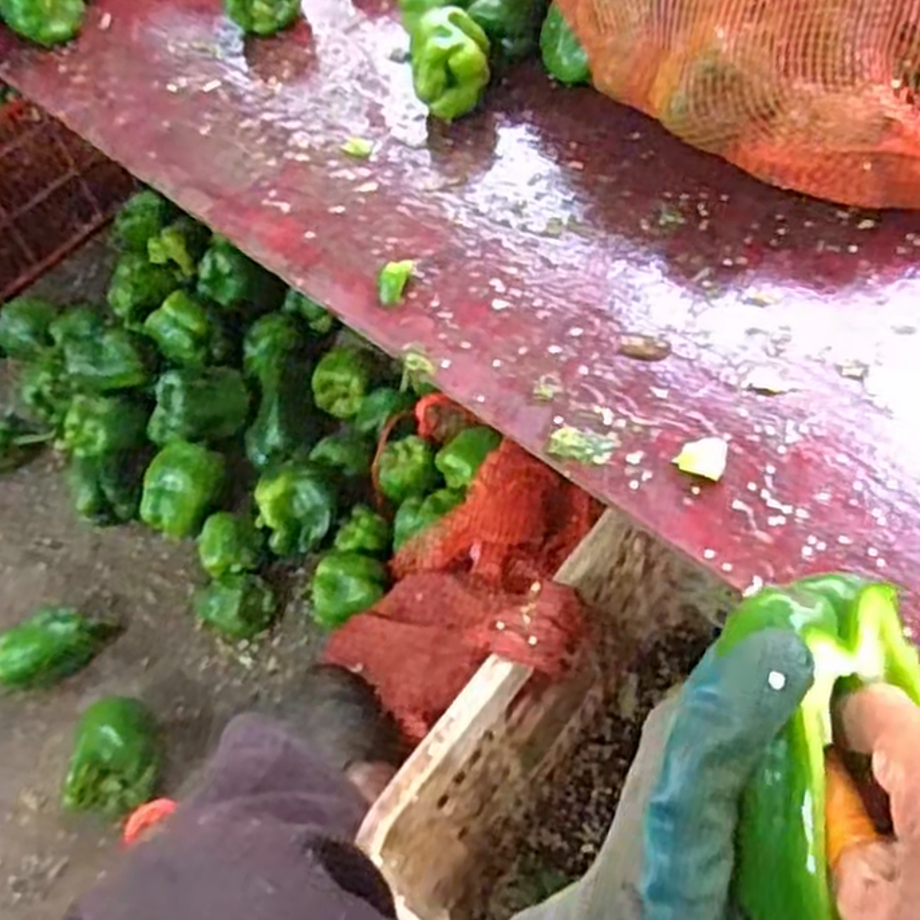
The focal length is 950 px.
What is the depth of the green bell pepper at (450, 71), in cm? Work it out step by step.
Edges: (450, 6), (450, 121)
True size ≈ 9.8 cm
Size in the image = 121 − 6 = 115 px
Depth = focal length × true size ÷ size in the image = 950 × 9.8 ÷ 115 = 81.0 cm
